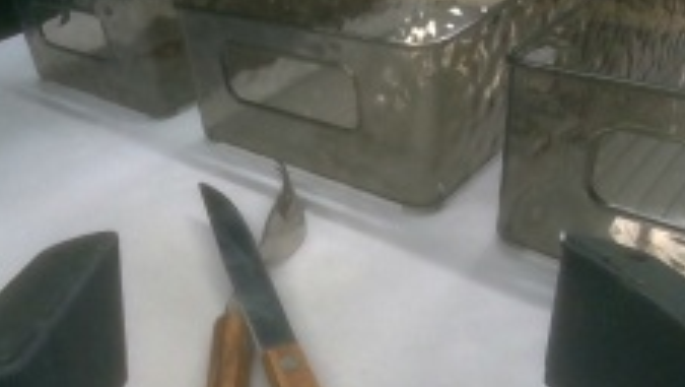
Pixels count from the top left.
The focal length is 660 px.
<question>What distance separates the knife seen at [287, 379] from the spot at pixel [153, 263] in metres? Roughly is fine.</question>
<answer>0.10 m</answer>
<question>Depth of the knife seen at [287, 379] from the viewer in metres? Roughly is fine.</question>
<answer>0.20 m</answer>
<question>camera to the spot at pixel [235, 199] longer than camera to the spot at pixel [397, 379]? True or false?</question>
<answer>True</answer>
